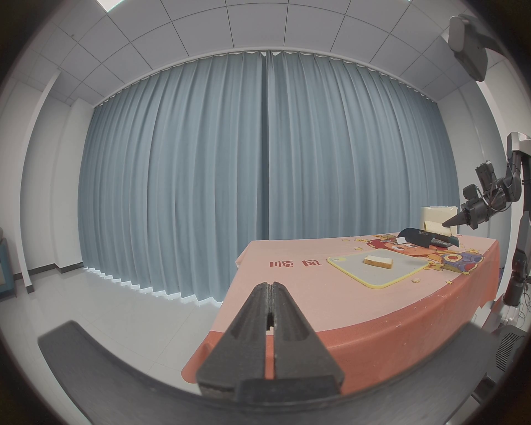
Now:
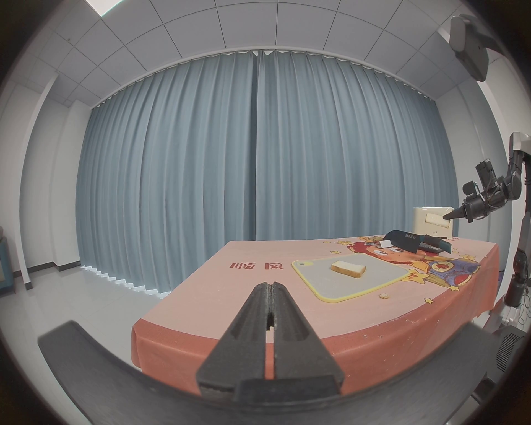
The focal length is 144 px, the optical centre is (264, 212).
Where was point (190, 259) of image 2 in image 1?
[201, 260]
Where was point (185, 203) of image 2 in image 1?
[196, 203]
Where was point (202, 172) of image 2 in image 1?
[213, 172]
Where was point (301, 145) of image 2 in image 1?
[311, 146]
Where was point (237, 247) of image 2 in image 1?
[263, 246]
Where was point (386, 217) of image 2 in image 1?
[392, 217]
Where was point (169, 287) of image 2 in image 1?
[178, 289]
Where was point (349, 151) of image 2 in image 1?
[357, 152]
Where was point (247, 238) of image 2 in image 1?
[260, 237]
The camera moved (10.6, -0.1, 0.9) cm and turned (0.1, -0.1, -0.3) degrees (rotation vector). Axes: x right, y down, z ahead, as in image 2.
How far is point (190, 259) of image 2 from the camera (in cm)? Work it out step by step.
Match in image 1: (201, 260)
Lens distortion: too large to triangulate
Depth by eye ~ 123.1 cm
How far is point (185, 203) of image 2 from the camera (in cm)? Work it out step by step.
Match in image 1: (196, 203)
Lens distortion: too large to triangulate
Depth by eye ~ 121.2 cm
